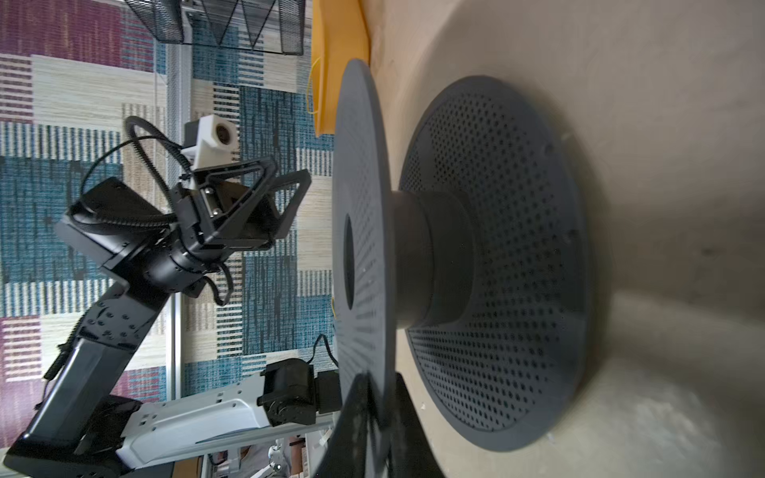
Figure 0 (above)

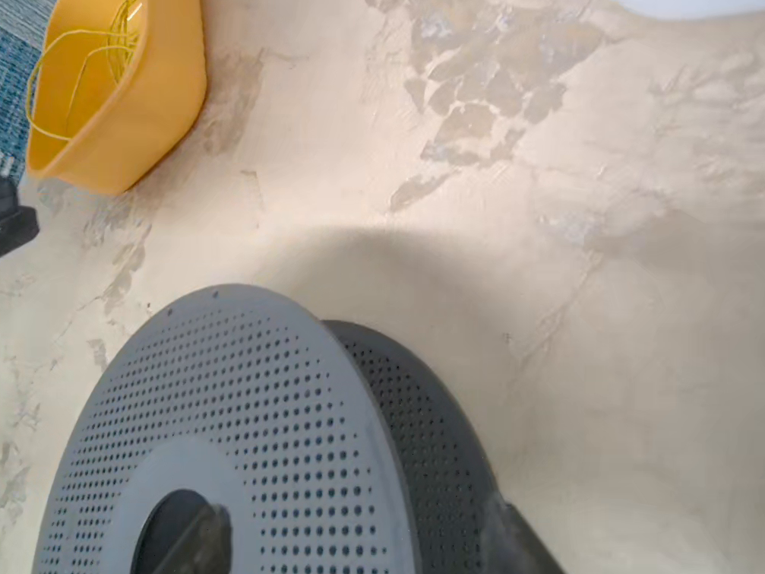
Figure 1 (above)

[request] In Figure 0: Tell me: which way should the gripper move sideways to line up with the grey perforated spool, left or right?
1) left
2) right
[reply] 2
